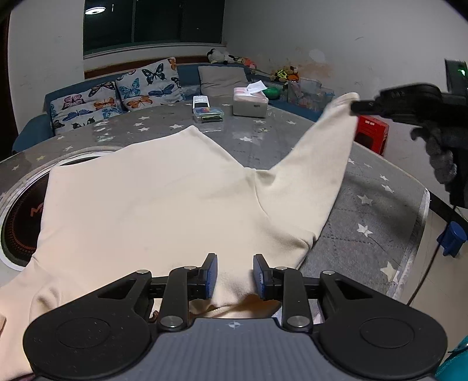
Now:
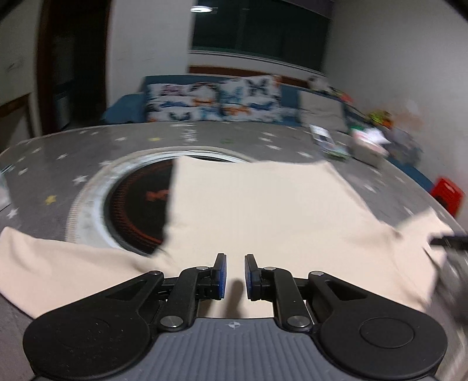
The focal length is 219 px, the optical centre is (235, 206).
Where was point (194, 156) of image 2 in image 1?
[66, 163]
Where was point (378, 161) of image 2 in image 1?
[264, 111]
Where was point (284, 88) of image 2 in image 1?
[182, 68]
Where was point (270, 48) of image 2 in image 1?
[166, 32]
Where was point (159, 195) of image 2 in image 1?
[37, 209]
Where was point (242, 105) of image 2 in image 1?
[142, 96]
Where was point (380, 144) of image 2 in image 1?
[263, 94]
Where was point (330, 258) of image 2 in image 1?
[174, 221]
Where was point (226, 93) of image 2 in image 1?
[125, 88]
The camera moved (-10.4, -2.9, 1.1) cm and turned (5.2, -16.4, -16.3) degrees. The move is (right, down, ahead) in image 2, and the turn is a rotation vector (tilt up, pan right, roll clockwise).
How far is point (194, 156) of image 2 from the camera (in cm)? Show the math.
Match in image 1: (66, 163)
Lens distortion: too large to triangulate
Depth by eye ≈ 38.0 cm
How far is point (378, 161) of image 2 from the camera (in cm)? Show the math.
Match in image 1: (264, 111)
Lens distortion: too large to triangulate
Depth by eye ≈ 47.1 cm
